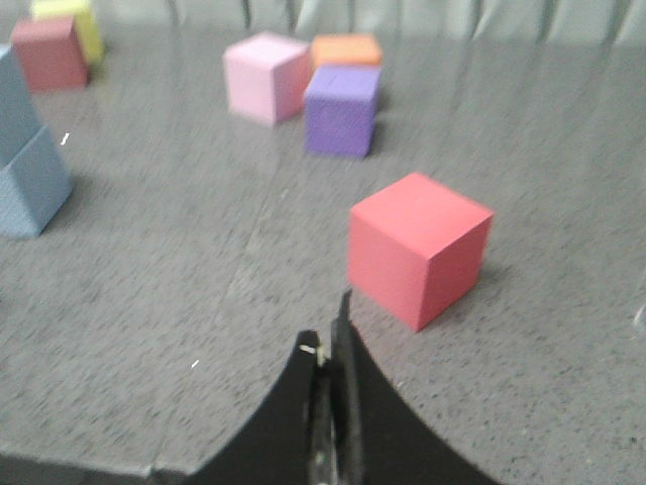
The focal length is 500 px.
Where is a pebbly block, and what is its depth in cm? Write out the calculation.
Position in the image: (341, 93)
Edge pixels: (336, 155), (344, 65)
Span in pixels = sqrt((344 - 336)^2 + (155 - 65)^2) = 90 px
True span: about 8.5 cm
Depth = focal length * true span / span in pixels = 500 * 8.5 / 90 = 47.2 cm
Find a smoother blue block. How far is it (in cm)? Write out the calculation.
Position in the image: (34, 181)
Edge pixels: (35, 135), (35, 235)
Span in pixels = 235 - 135 = 100 px
True span: about 7.3 cm
Depth = focal length * true span / span in pixels = 500 * 7.3 / 100 = 36.5 cm
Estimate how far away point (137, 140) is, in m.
0.488
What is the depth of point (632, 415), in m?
0.259
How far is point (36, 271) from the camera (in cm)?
34.7
